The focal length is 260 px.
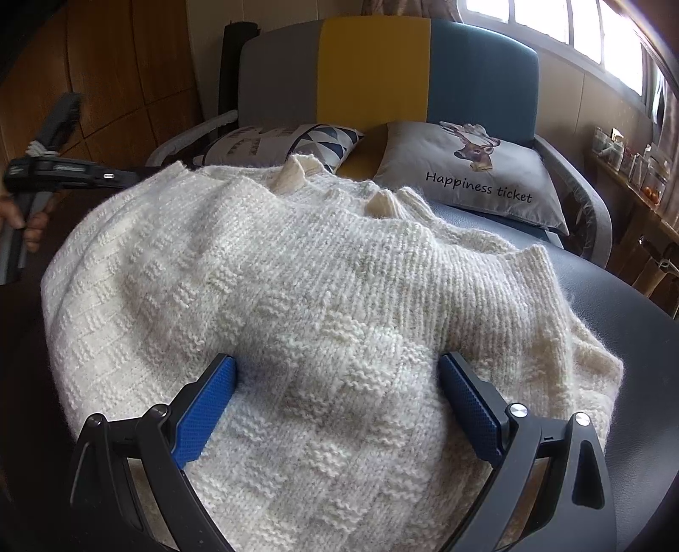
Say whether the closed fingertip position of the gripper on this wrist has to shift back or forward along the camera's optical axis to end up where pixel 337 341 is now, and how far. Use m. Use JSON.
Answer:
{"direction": "back", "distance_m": 0.032}

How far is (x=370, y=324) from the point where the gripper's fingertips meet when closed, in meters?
0.037

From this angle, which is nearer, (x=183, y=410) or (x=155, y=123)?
(x=183, y=410)

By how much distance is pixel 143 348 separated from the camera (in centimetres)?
11.0

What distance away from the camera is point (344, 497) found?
71 mm

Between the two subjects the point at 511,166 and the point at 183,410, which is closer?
the point at 183,410

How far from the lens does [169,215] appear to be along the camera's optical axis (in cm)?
16.1

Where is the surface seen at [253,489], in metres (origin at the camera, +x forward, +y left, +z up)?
(0.074, 0.032, -0.080)

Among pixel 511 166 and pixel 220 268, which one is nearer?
pixel 220 268

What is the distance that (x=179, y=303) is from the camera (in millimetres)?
114

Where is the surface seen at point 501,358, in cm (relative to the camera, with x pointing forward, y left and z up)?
(9.5, -7.4, -3.3)

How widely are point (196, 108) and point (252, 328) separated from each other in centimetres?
163.4

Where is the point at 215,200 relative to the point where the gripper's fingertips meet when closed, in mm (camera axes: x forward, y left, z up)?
(27, 82, 93)

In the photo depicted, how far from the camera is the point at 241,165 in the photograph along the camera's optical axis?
0.647 metres

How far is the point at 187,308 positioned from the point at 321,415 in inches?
3.16

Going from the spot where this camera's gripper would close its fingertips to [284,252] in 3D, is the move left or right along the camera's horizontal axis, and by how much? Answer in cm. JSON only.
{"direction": "left", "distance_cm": 2.6}

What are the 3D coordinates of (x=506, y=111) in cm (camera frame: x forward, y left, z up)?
(54.2, -53.1, 53.3)

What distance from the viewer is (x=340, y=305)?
0.105 m

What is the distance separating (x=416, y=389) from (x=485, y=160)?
641mm

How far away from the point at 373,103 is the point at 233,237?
809 millimetres

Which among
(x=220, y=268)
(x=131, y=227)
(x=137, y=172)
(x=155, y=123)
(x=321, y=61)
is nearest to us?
(x=220, y=268)

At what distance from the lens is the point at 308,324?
10.1 cm

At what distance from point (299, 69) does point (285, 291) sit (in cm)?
95.1

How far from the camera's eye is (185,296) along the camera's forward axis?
0.115 metres

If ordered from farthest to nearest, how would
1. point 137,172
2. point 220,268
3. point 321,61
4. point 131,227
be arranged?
point 321,61, point 137,172, point 131,227, point 220,268

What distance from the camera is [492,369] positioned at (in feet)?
0.311

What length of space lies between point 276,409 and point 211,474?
4.3 centimetres
